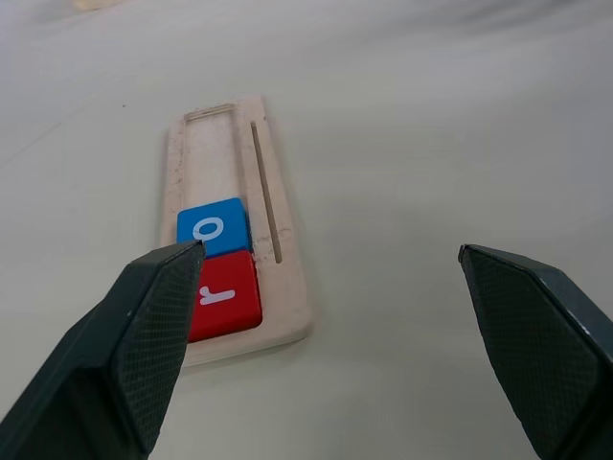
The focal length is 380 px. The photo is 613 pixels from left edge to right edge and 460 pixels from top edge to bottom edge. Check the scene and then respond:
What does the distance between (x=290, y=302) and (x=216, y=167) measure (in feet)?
0.384

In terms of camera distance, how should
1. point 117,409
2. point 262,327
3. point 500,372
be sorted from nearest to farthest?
point 117,409 < point 500,372 < point 262,327

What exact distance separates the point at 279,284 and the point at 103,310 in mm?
106

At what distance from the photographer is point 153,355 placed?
0.225 feet

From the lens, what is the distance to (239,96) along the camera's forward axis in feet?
0.961

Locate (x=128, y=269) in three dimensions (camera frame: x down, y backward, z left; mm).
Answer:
(7, -73, 35)

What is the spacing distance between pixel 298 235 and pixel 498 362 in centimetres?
11.9

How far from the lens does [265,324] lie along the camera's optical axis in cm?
15.2

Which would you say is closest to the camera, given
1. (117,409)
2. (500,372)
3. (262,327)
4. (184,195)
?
(117,409)

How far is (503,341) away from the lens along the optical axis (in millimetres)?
81

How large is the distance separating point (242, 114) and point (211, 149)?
4.0cm

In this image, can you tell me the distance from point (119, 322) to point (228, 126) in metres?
0.225

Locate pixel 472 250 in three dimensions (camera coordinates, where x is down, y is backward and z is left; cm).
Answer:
(0.5, -9.8, -4.3)

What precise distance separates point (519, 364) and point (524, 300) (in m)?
0.013

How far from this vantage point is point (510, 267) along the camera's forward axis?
0.080 meters

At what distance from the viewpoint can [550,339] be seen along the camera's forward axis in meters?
0.066

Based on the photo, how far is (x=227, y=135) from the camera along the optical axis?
26.0 centimetres

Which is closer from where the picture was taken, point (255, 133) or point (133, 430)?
point (133, 430)

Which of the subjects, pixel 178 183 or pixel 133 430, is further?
pixel 178 183

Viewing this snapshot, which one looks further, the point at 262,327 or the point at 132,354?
the point at 262,327

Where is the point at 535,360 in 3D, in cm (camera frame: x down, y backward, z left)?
(2.4, -7.0, -4.3)

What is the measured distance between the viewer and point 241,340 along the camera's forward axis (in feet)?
0.488

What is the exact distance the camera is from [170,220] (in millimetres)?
211
